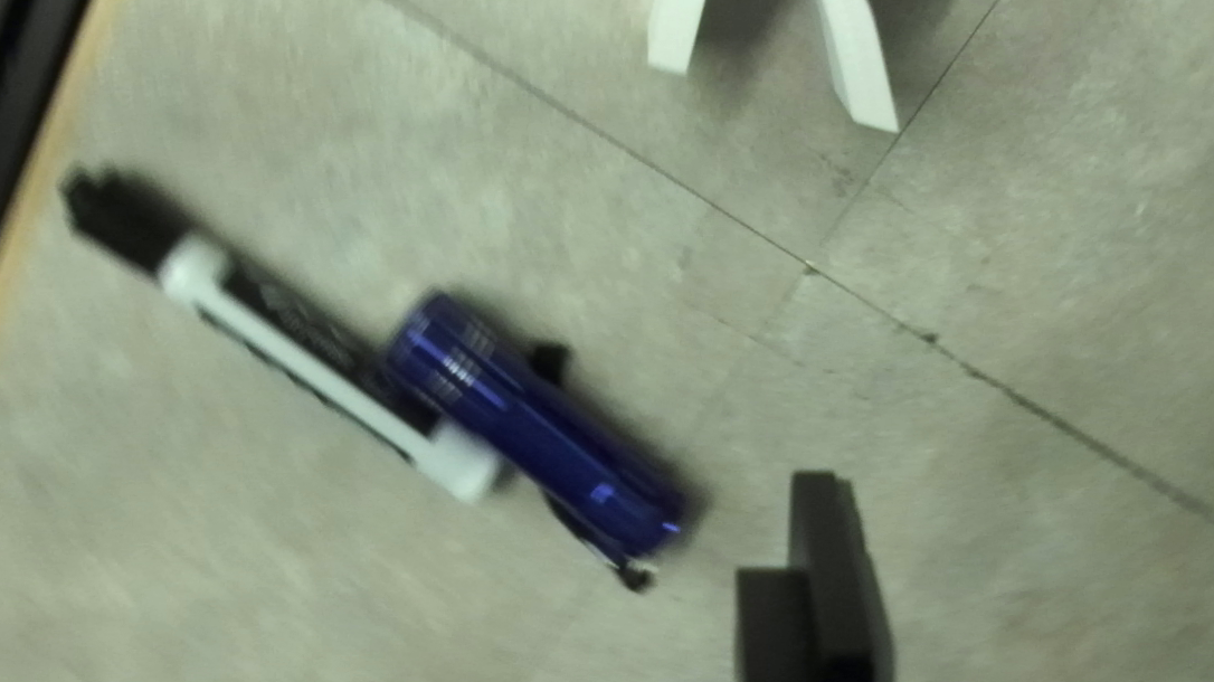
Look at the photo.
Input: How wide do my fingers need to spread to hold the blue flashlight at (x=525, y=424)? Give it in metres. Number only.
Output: 0.022
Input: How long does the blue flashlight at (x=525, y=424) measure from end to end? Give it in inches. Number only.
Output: 3.5
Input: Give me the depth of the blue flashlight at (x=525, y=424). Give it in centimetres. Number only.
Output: 30.3
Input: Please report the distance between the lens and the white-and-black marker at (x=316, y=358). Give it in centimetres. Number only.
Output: 30.1
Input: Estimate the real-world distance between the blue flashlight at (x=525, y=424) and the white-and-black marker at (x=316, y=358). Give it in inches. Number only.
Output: 2.2
